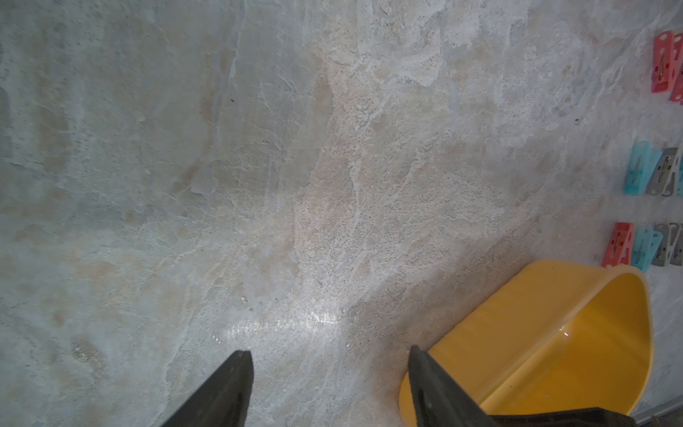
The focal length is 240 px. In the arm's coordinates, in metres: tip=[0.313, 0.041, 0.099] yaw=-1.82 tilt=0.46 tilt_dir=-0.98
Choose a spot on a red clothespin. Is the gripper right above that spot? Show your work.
Red clothespin: at (613, 252)
Where the gripper would land: (296, 278)
Gap right in the image ≈ 0.386 m
Gap up in the image ≈ -0.012 m (as if seen from straight overhead; perspective puts the point's pixel above the landing spot)
Image right, in the arm's axes = (cos(yaw), sin(yaw)) = (cos(-1.82), sin(-1.82)) = (-0.247, -0.969)
Image up, in the arm's axes = (-sin(yaw), cos(yaw)) = (0.969, -0.247)
Move = gap right * image right + gap up * image up = 0.386 * (-0.247, -0.969) + (-0.012) * (0.969, -0.247) = (-0.107, -0.371) m
New position = tip + move = (0.313, 0.041) + (-0.107, -0.371) = (0.206, -0.330) m
Distance to move = sqrt((-0.107)^2 + (-0.371)^2) = 0.386 m
Lined up (within 0.02 m)? 0.386 >= 0.02, so no
